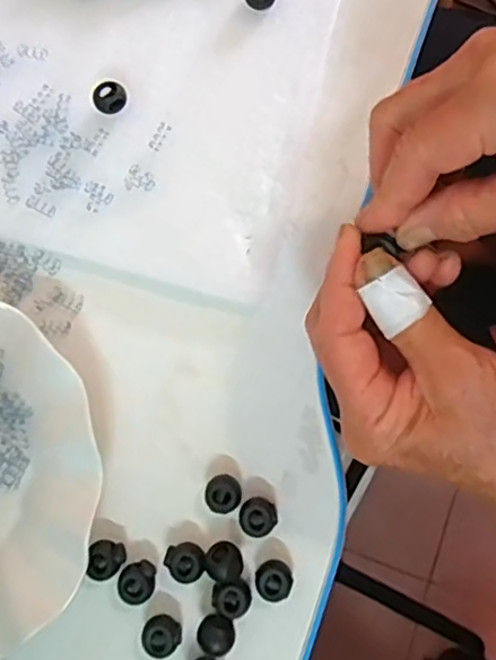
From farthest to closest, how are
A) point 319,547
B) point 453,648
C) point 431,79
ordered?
point 453,648 → point 319,547 → point 431,79

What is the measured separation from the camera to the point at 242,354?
35.3cm

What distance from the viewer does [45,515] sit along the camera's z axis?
1.140ft

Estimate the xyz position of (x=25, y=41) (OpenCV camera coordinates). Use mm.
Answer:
(-130, -168, 360)

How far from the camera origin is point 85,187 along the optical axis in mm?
352

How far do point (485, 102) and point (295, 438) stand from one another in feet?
0.651

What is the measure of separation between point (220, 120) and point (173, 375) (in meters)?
0.140

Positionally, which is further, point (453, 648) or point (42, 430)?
point (453, 648)

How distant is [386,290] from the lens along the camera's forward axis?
0.868 ft

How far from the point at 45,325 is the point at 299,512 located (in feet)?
0.541

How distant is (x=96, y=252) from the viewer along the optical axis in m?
0.354

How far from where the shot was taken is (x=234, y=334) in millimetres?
353

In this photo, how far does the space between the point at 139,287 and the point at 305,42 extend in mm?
165

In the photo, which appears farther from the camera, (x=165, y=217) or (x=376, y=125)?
(x=165, y=217)

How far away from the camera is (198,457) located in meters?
0.355

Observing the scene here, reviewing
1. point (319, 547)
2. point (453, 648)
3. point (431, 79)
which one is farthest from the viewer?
point (453, 648)

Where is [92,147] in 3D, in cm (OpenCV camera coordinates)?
(-8.6, -10.2, 35.2)

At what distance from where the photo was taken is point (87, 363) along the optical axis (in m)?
0.359

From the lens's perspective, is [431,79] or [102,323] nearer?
[431,79]

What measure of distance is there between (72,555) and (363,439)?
0.519ft

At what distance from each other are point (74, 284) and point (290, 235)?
0.402ft

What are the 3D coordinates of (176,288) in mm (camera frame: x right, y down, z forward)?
(-38, -24, 354)

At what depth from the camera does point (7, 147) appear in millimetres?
358
